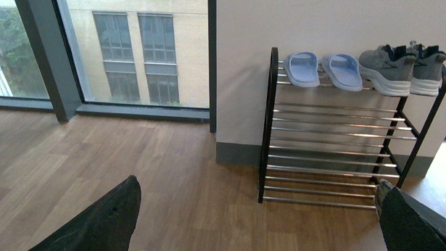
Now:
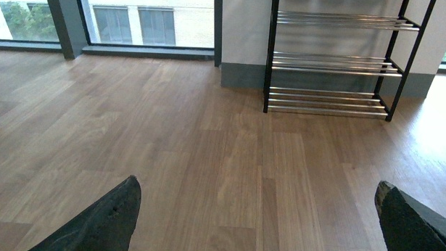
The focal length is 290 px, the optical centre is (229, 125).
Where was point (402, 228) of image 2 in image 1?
on the gripper
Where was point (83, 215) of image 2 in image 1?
on the gripper
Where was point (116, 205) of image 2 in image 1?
on the gripper
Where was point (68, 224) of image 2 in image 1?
on the gripper
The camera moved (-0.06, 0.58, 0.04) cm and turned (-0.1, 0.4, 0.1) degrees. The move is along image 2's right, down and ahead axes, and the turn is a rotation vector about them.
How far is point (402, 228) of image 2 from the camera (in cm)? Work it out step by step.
Match in image 1: it moves with the camera, so can't triangulate
Depth ≈ 8.3 cm
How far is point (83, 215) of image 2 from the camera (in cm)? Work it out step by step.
Match in image 1: it moves with the camera, so can't triangulate
Depth ≈ 7.6 cm
